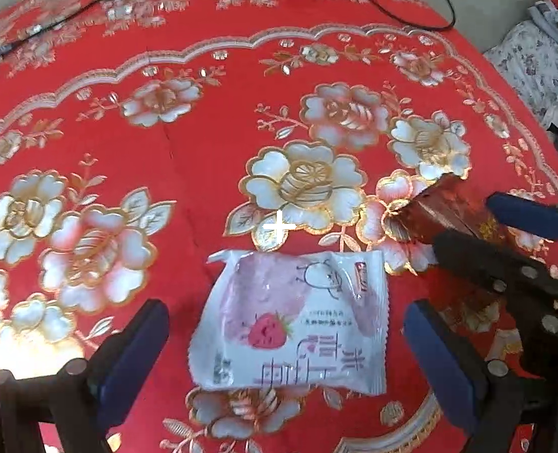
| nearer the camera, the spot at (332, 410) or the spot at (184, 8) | The spot at (332, 410). |
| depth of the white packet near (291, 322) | 120mm. |
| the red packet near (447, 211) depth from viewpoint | 131mm. |
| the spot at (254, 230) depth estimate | 142mm. |
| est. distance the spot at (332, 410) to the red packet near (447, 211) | 104mm. |
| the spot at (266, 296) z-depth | 123mm. |
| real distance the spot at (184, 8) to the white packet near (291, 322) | 268mm. |
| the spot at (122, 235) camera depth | 133mm. |
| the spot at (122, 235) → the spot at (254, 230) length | 64mm. |
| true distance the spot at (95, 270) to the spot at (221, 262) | 60mm. |
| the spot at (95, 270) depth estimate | 124mm. |
